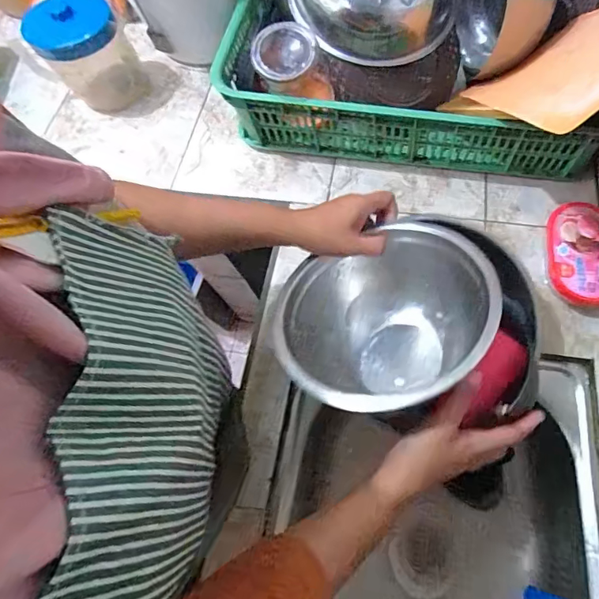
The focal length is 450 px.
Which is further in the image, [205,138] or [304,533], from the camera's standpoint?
[205,138]

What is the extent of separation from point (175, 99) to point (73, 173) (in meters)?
0.63

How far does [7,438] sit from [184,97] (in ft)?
2.36

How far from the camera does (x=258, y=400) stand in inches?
25.01

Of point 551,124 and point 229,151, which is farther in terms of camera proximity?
point 229,151

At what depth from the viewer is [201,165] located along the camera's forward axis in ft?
2.50

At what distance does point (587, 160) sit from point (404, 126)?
11.76 inches

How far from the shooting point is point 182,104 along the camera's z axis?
803 millimetres

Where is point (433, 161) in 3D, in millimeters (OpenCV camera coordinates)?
(219, -228, 678)

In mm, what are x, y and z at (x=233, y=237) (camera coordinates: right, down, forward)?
(-67, -77, 521)

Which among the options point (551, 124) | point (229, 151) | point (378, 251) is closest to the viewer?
point (551, 124)

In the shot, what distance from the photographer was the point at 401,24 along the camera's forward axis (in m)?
0.56

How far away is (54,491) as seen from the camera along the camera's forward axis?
0.23m

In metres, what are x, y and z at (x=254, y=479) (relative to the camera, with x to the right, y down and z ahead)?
(-0.042, 0.198, 0.611)

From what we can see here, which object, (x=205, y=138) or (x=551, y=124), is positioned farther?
(x=205, y=138)

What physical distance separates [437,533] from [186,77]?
0.85 m

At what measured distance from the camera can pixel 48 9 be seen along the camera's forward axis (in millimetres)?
682

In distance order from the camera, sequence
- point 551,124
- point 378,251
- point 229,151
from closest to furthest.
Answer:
point 551,124, point 378,251, point 229,151

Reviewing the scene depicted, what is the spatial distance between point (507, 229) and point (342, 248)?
29.8cm

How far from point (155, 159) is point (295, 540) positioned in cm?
63.7

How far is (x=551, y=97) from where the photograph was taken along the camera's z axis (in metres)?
0.44

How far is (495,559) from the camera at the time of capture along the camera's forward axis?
65.2 centimetres

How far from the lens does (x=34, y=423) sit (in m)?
0.24
